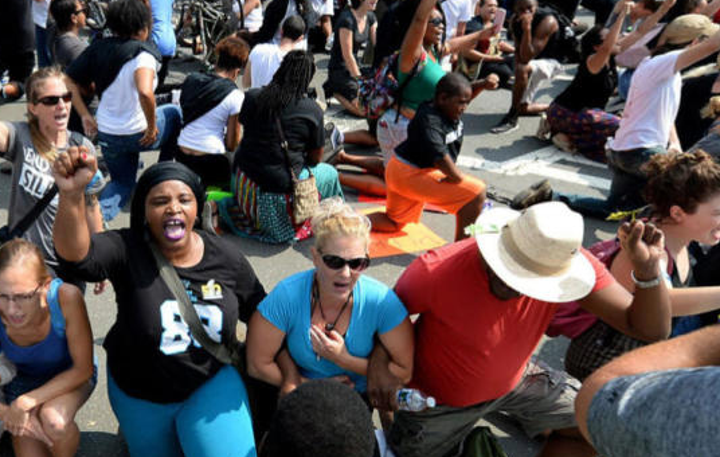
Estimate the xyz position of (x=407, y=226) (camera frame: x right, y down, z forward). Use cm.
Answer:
(39, -3, 557)

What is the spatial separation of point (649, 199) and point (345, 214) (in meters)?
1.46

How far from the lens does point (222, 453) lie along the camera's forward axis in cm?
284

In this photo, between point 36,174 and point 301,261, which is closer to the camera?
point 36,174

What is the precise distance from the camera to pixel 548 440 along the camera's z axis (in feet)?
10.3

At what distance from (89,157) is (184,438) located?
135 cm

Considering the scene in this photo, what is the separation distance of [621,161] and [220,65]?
10.7 ft

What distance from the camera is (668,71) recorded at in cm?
490

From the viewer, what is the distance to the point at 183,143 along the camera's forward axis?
4.88 meters

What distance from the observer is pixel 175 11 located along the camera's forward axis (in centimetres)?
957

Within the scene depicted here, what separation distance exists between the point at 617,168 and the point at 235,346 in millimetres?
3675

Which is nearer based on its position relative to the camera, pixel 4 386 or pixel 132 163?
pixel 4 386

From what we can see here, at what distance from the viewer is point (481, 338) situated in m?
2.72

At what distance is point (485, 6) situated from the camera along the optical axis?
795cm

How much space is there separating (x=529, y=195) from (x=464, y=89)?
0.93 meters

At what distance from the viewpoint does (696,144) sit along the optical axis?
516cm

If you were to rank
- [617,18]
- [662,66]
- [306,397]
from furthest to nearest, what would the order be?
1. [617,18]
2. [662,66]
3. [306,397]

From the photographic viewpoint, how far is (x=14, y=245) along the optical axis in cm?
252

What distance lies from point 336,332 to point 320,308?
0.12 metres

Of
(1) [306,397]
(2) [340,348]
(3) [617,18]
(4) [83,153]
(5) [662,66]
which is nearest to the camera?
(1) [306,397]

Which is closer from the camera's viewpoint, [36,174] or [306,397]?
[306,397]

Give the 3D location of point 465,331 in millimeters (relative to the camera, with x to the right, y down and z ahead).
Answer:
(418, 412, 2718)

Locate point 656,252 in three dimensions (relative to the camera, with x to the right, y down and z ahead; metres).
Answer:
(1.02, 0.07, 2.36)
